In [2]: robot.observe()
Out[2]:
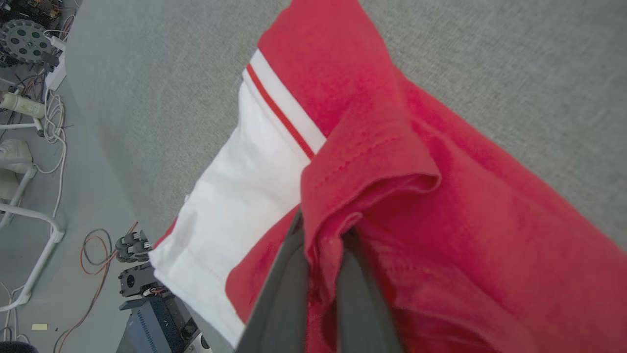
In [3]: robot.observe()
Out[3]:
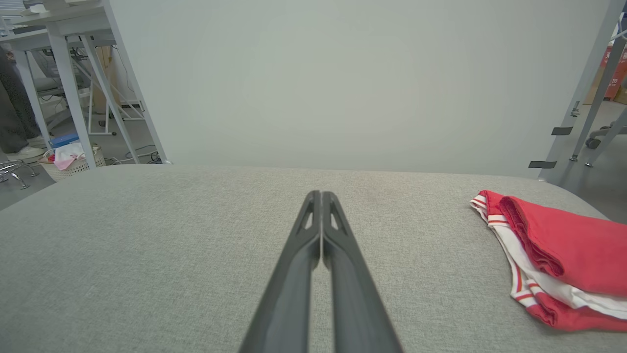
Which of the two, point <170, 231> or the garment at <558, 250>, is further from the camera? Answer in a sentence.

Point <170, 231> is deeper.

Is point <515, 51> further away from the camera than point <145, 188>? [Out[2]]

No

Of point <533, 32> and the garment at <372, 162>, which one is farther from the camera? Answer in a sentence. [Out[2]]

Point <533, 32> is the more distant one.

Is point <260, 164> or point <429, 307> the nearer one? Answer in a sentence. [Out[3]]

Pretty sure it's point <429, 307>.

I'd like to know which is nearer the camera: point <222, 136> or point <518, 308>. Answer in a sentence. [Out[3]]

It looks like point <518, 308> is nearer.

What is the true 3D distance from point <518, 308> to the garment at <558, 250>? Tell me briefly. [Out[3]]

About 7.1 centimetres, straight-line.

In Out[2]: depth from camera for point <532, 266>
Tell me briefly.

8.2 centimetres or so.

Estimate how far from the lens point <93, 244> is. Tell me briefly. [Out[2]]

Close to 99.5 centimetres.

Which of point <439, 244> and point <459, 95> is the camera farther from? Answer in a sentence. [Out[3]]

That would be point <459, 95>.

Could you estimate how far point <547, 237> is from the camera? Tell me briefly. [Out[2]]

Approximately 8.2 centimetres.

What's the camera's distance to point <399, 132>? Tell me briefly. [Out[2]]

8.0 centimetres from the camera.

